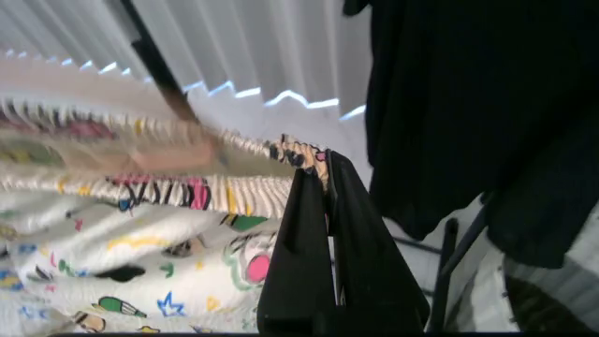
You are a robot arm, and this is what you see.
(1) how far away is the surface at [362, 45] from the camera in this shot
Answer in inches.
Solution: 44.5 in.
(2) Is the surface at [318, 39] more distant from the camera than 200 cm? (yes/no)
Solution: No.
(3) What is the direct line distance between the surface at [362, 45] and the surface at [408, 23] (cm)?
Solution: 79.7 cm.
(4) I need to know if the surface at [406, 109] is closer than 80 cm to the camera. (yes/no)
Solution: Yes.
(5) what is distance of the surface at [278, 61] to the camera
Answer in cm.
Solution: 137.6 cm.
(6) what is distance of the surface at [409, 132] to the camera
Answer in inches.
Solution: 19.8 in.
